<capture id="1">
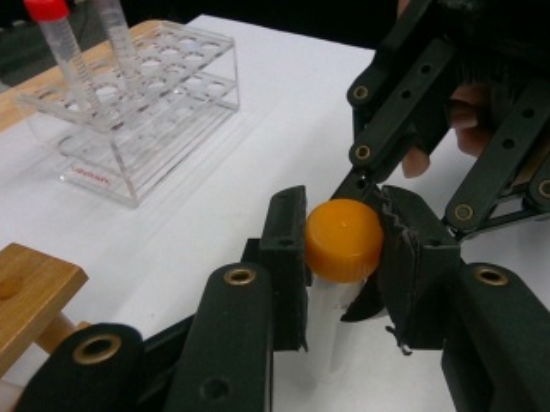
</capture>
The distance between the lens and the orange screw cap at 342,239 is 8.2 cm.
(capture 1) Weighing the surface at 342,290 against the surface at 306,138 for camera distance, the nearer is the surface at 342,290.
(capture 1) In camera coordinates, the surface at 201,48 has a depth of 32.4 cm.
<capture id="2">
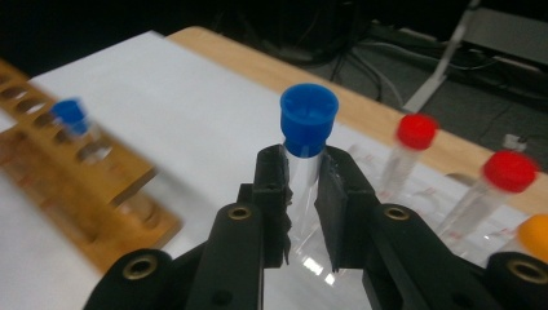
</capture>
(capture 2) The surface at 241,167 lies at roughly 30.2 cm from the camera.
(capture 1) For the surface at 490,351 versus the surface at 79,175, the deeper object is the surface at 79,175.
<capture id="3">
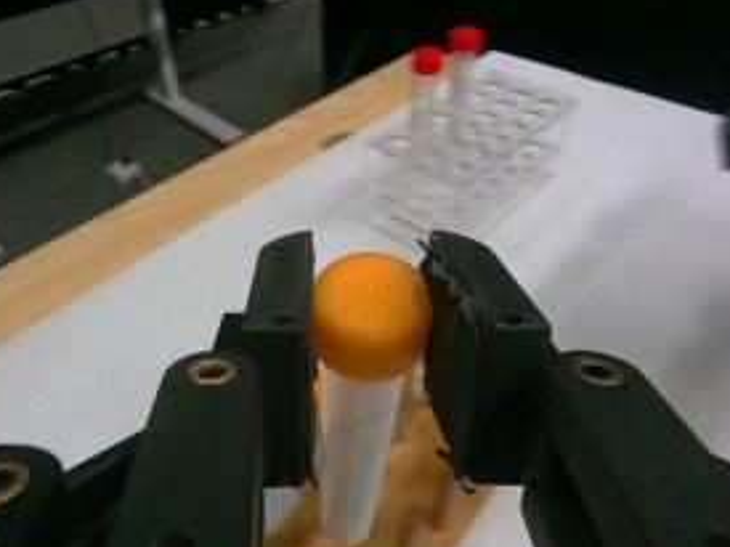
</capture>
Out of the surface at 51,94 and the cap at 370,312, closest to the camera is the cap at 370,312.
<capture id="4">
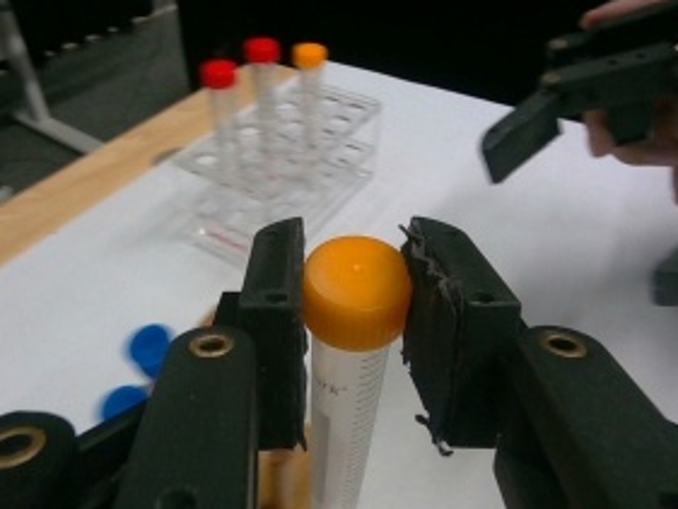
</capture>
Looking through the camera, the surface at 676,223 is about 43.2 cm away.
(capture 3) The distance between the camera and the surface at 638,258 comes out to 42.7 cm.
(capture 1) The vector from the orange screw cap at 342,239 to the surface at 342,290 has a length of 1.5 cm.
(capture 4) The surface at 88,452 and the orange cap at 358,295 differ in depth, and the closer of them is the surface at 88,452.
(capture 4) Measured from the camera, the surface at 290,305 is 7.6 cm away.
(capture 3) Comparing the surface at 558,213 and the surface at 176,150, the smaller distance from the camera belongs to the surface at 558,213.
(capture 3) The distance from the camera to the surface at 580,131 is 55.8 cm.
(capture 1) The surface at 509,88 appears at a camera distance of 12.3 cm.
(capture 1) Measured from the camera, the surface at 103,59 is 30.9 cm away.
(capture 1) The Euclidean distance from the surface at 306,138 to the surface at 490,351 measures 30.9 cm.
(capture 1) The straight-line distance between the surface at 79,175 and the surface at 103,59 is 9.5 cm.
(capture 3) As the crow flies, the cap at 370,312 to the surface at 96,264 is 40.6 cm.
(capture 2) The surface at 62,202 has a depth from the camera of 25.2 cm.
